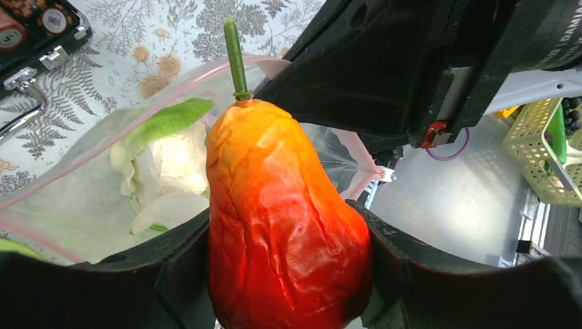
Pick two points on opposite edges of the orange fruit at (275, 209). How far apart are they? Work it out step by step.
True size ≈ 4.7 cm
Opposite edges: (209, 211), (352, 207)
Size in the image = sqrt((352 - 209)^2 + (211 - 207)^2) = 143 px
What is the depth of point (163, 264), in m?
0.073
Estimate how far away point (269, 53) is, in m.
0.481
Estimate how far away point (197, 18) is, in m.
0.444
